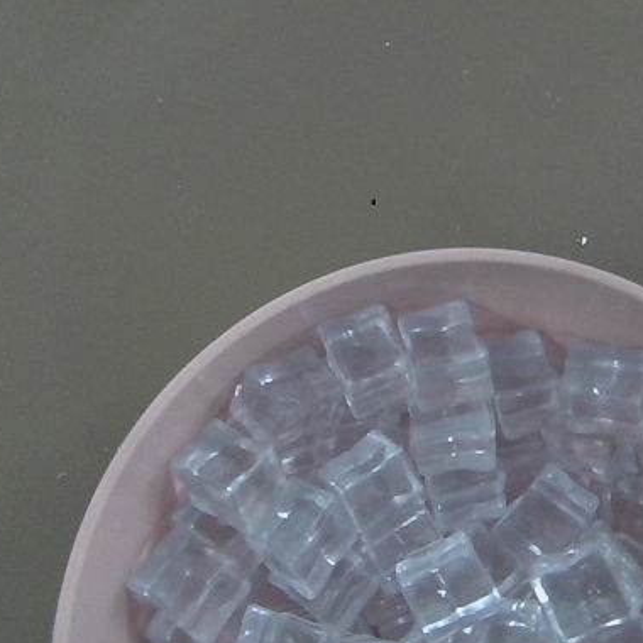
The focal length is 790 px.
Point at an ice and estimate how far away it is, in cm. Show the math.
Pixel: (366, 354)
Edge pixels: (352, 314), (384, 410)
Size in the image = sqrt((384 - 352)^2 + (410 - 314)^2) = 101 px
True size ≈ 3.1 cm
Depth = focal length * true size / size in the image = 790 * 3.1 / 101 = 24.2 cm
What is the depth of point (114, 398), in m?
0.291
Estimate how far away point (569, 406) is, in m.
0.232
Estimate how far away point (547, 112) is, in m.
0.310
